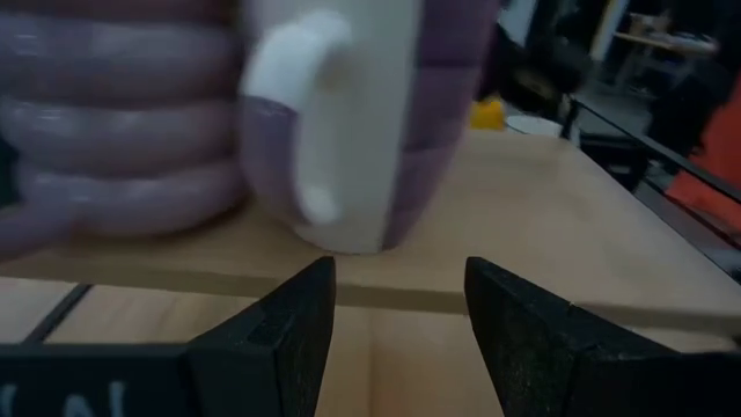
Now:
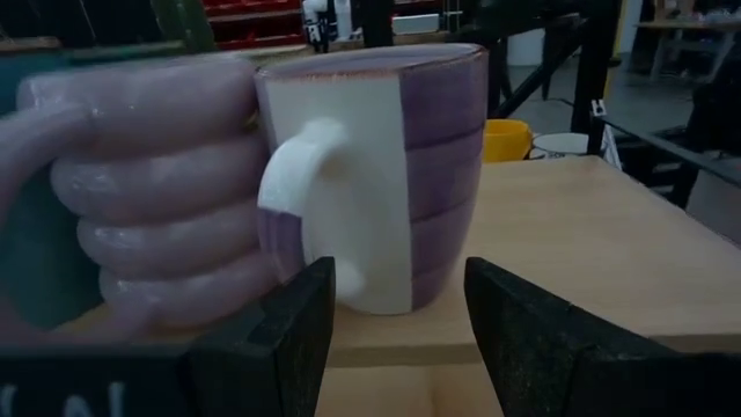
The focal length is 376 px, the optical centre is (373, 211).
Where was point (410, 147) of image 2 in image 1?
[416, 63]
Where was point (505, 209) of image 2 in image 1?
[478, 172]
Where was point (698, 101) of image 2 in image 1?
[658, 112]
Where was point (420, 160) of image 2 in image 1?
[423, 81]
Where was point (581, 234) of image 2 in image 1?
[550, 206]
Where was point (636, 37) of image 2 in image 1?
[610, 47]
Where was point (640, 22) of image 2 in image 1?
[617, 32]
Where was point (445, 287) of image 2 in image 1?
[412, 236]
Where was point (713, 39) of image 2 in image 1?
[676, 63]
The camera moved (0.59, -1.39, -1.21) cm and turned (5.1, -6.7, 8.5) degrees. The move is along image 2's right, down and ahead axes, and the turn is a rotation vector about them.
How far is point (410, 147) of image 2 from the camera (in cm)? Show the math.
Same point in image 1: (416, 63)
Lens distortion: small
Corrected for the turn = (416, 63) rotated by (-5.1, 6.7, -8.5) degrees = (439, 90)
Shift in y = 90 - 147 = -57 px
Pixels from centre = 90 - 211 = -121 px
Depth = (focal length * move down - pixels from centre * move ahead) / shift = (376 * (-1.39) - (-121) * (-1.21)) / (-57) = (-522.64 - 146.41) / (-57) = -669.05 / (-57) = 11.7 cm
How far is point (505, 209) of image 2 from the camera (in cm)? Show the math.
Same point in image 1: (478, 172)
Lens distortion: small
Corrected for the turn = (478, 172) rotated by (-5.1, 6.7, -8.5) degrees = (521, 186)
Shift in y = 186 - 209 = -23 px
Pixels from centre = 186 - 211 = -25 px
Depth = (focal length * move down - pixels from centre * move ahead) / shift = (376 * (-1.39) - (-25) * (-1.21)) / (-23) = (-522.64 - 30.25) / (-23) = -552.89 / (-23) = 24.0 cm
